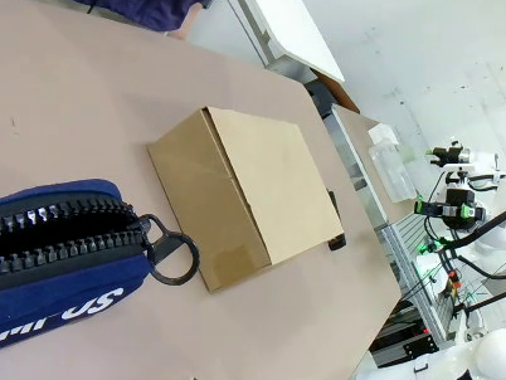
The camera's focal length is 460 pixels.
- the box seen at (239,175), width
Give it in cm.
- Best guess: 17.7 centimeters.
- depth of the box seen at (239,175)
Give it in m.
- I'd say 0.459 meters.
